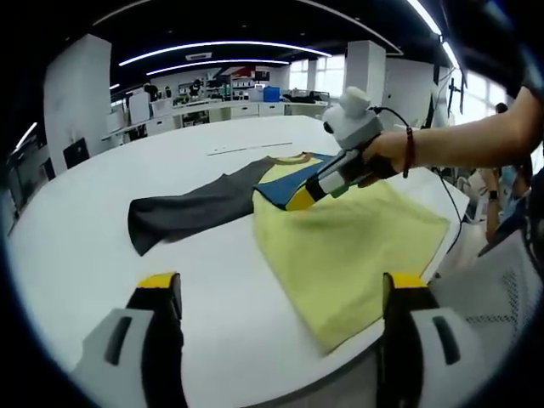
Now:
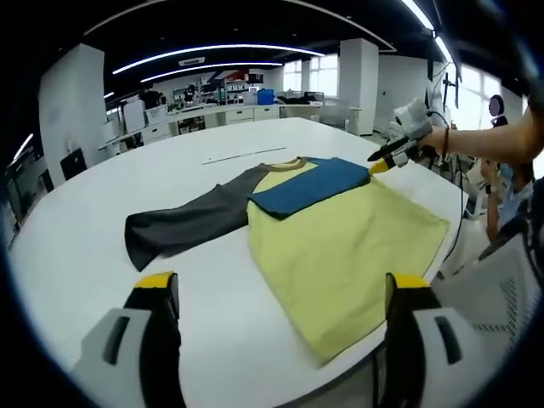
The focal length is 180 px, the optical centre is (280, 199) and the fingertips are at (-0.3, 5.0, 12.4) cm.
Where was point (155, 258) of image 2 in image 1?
[159, 242]
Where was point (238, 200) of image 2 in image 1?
[244, 189]
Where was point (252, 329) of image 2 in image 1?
[255, 316]
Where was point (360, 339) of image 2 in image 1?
[364, 329]
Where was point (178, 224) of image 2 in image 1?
[183, 210]
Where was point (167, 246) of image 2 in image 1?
[171, 230]
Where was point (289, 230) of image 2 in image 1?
[294, 220]
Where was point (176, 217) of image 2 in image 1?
[181, 203]
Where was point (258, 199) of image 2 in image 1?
[264, 189]
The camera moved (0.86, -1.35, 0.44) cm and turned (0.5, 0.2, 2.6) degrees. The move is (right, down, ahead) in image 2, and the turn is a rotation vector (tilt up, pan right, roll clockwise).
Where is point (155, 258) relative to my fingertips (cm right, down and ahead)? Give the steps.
Match in image 1: (159, 242)
Lens distortion: too large to triangulate
Depth ≈ 21.6 cm
Right of the camera ≈ -19.1 cm
Down from the camera ≈ 9.0 cm
From the fingertips = (right, down, depth) - fingertips = (-19.1, 9.0, 21.6) - (-0.3, 5.0, 12.4) = (-18.8, 4.0, 9.2) cm
Would the fingertips close on that exact spot? no
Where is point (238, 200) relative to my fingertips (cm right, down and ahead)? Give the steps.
Match in image 1: (244, 189)
Lens distortion: small
Without the rotation = (244, 189) rotated by (-0.5, -0.2, -2.6) degrees = (243, 192)
Disparity in y = 192 - 200 = -8 px, too small to triangulate
Depth ≈ 34.1 cm
Right of the camera ≈ -8.1 cm
Down from the camera ≈ 0.1 cm
From the fingertips = (right, down, depth) - fingertips = (-8.1, 0.1, 34.1) - (-0.3, 5.0, 12.4) = (-7.8, -4.9, 21.7) cm
Would the fingertips close on that exact spot? no
